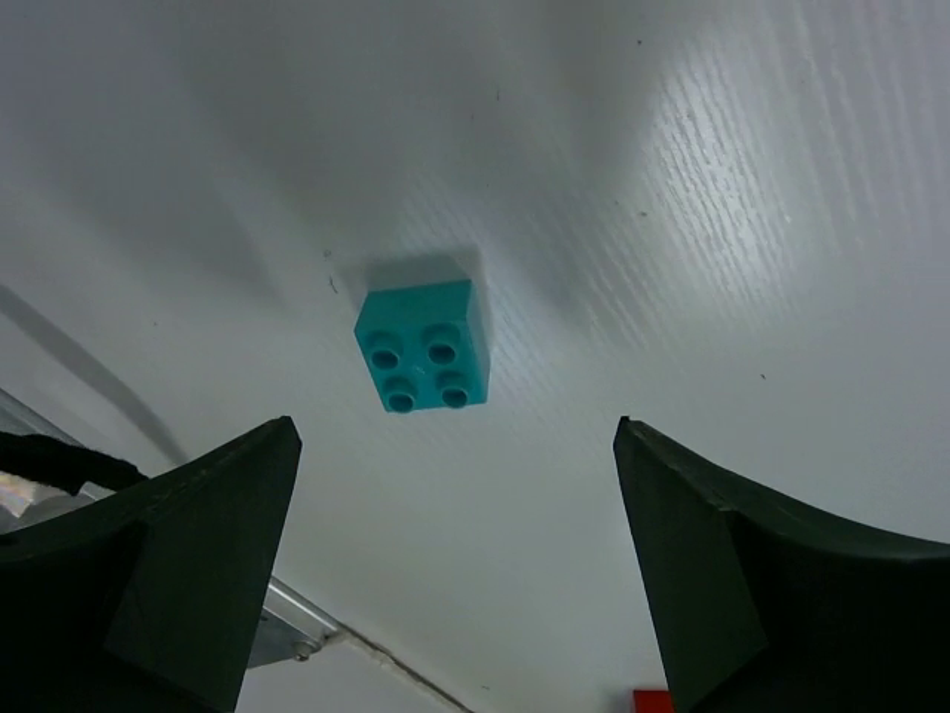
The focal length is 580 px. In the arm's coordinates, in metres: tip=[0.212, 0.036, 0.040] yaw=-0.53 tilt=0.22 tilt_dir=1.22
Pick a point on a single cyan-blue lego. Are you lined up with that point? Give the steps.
Single cyan-blue lego: pixel (423, 346)
Going straight down, the gripper lands at: (459, 377)
Offset right in the image ≈ -0.010 m
Offset up in the image ≈ 0.011 m
Image right, in the arm's axes = (cos(yaw), sin(yaw)) = (cos(-0.53), sin(-0.53)) = (0.863, -0.506)
Image up, in the arm's axes = (-sin(yaw), cos(yaw)) = (0.506, 0.863)
Move = offset right · image right + offset up · image up = -0.010 · (0.863, -0.506) + 0.011 · (0.506, 0.863) = (-0.003, 0.015) m
Target = tip + move = (0.212, 0.036) + (-0.003, 0.015) = (0.209, 0.051) m
Length of the move = √((-0.003)² + 0.015²) = 0.015 m
Lined up (within 0.02 m)? 0.015 < 0.02, so yes
